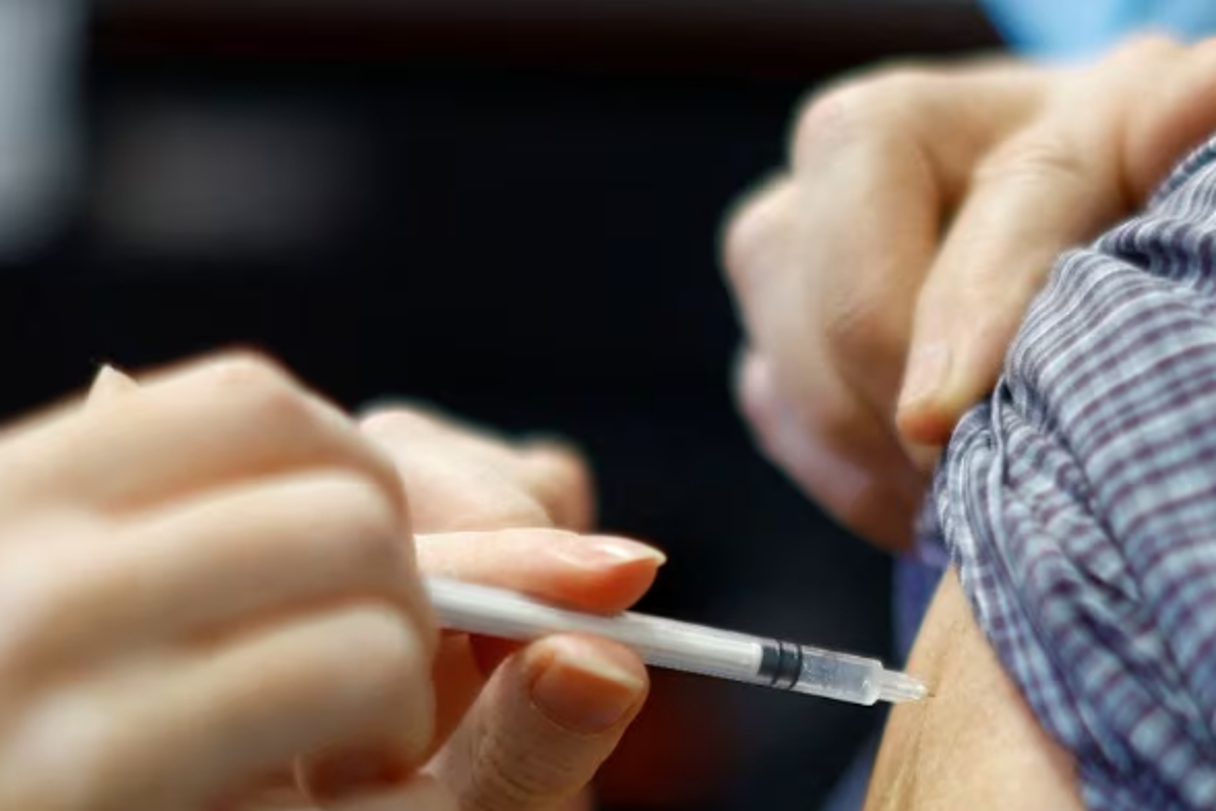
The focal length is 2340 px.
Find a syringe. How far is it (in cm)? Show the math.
Position in the image: (679, 644)
Edge pixels: (431, 594), (927, 694)
Apparent size = √((927 − 431)² + (694 − 594)²) = 506 px
True size ≈ 7.8 cm
Distance = focal length × true size ÷ apparent size = 2340 × 7.8 ÷ 506 = 36.1 cm
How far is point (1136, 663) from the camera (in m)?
0.330
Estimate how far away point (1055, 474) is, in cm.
35.0
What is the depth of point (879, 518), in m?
0.497
